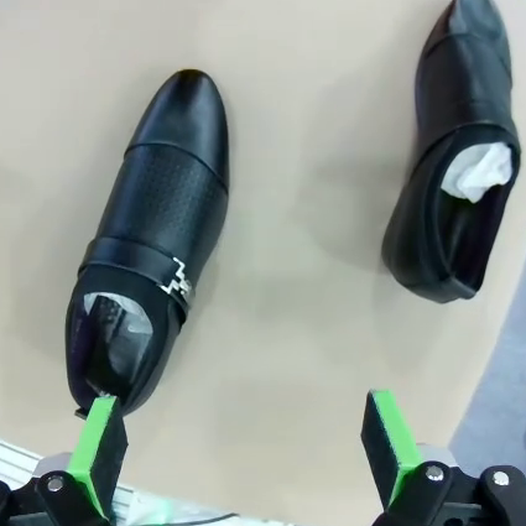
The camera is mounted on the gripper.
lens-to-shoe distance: 30 cm
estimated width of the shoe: 8 cm
